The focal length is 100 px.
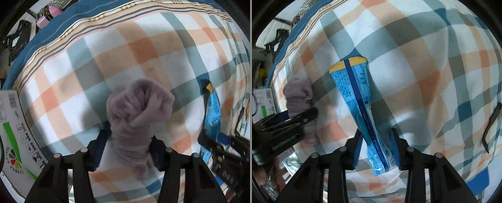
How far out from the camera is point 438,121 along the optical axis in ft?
0.367

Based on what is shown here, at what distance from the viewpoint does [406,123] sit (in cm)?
11.3

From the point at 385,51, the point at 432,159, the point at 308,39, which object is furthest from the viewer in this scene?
the point at 308,39

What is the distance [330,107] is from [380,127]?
0.254 feet

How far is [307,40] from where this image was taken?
0.386ft

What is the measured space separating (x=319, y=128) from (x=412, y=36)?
196mm

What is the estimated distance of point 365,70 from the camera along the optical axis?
0.101m

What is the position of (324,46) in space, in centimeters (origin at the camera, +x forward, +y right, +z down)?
(11.3, -8.1, -9.3)

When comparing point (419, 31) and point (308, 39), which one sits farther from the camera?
point (308, 39)

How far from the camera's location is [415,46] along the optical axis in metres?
0.085

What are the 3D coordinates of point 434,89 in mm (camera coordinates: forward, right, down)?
(99, 71, -20)

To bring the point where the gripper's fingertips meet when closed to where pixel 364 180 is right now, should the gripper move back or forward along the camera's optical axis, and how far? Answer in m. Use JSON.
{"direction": "forward", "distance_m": 0.028}

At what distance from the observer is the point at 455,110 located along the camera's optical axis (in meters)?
0.107

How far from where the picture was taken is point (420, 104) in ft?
0.344

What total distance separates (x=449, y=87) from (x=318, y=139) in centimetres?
23.5

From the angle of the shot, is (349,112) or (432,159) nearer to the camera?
(432,159)

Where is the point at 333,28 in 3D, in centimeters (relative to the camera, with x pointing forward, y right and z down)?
(10.2, -6.7, -12.1)

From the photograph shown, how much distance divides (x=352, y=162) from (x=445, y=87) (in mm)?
133

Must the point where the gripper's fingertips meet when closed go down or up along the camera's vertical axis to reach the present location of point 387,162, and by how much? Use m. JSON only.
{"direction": "down", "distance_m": 0.040}

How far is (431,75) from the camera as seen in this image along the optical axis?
0.094 meters

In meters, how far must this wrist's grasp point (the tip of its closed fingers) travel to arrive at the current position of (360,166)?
0.081

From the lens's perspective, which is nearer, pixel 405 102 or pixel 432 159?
pixel 432 159

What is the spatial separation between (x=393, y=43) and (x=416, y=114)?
8.7 cm

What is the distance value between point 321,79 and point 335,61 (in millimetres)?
37

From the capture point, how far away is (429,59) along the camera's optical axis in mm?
87

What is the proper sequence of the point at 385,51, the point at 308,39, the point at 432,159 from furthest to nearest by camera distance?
the point at 308,39 → the point at 385,51 → the point at 432,159

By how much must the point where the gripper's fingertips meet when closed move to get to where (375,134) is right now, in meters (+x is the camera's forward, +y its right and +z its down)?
(-0.020, -0.002, -0.003)
